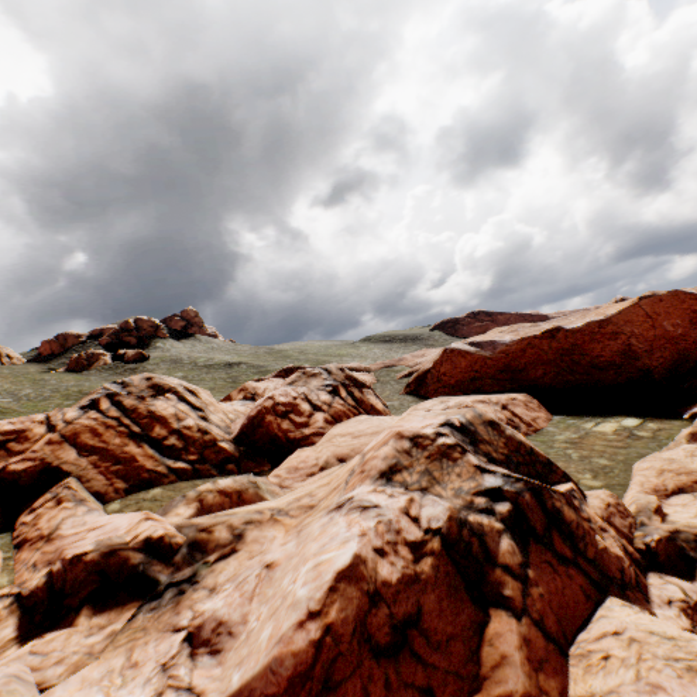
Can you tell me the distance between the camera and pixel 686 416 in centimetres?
3554

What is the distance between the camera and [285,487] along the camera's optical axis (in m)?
27.6

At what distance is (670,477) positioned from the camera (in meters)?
21.5

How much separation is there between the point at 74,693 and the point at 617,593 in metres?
15.8

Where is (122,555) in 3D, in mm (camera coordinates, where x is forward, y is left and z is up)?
(17502, 8533, -7780)

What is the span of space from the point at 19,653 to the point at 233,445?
18.8m

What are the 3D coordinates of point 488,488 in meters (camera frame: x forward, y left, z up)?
(14.64, -4.49, -4.48)

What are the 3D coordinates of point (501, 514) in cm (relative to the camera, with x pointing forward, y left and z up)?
(1375, -459, -495)

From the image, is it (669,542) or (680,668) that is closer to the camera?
(680,668)

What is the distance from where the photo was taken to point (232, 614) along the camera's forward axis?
45.4 ft

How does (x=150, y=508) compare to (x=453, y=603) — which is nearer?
(x=453, y=603)

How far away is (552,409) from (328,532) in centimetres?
3371

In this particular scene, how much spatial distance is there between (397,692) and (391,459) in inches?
291

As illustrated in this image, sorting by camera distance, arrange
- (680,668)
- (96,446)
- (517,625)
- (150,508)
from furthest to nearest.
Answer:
(96,446), (150,508), (517,625), (680,668)

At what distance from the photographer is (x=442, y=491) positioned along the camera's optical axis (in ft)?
48.7

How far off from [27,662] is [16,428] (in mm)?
21224

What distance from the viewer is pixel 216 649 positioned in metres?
13.1

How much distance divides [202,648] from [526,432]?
28742 millimetres

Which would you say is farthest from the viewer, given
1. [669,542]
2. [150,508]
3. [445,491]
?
[150,508]

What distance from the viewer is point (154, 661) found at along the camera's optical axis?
13.1 metres

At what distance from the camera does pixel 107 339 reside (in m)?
80.1

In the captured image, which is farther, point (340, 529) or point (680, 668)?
point (340, 529)

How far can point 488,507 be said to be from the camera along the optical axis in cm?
1403
